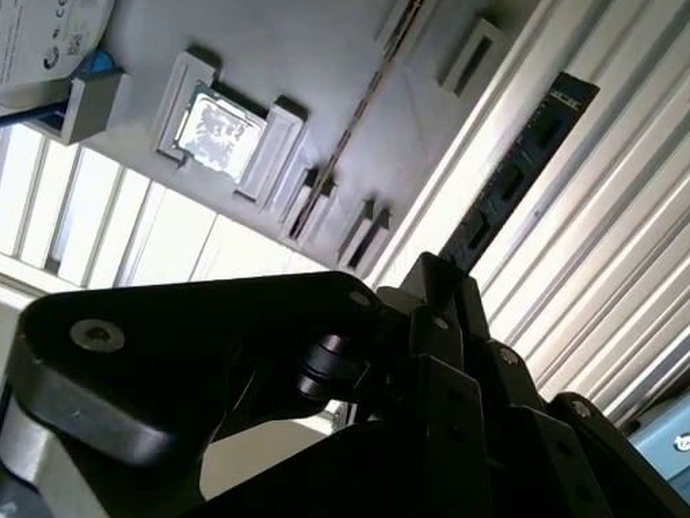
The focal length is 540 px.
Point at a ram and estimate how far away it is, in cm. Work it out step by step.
Position in the image: (519, 157)
Edge pixels: (452, 261), (580, 80)
Apparent size = √((580 − 452)² + (261 − 80)²) = 222 px
Real size ≈ 5.8 cm
Depth = focal length × real size ÷ apparent size = 540 × 5.8 ÷ 222 = 14.1 cm
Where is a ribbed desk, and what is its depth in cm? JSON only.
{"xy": [689, 189], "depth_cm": 31.1}
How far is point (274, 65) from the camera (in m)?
0.266
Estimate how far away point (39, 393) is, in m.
0.067
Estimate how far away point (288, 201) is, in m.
0.297
